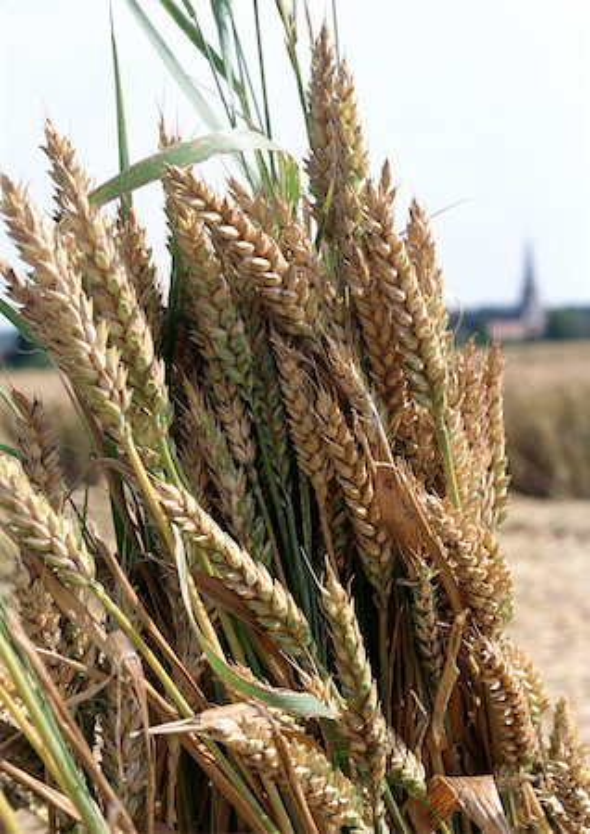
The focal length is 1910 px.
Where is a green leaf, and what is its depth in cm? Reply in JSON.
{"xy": [232, 675], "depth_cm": 53.7}
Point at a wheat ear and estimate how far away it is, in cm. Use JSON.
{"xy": [108, 282], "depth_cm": 55.2}
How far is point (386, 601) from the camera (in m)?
0.612
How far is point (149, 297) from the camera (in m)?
0.596
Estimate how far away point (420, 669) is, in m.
0.626
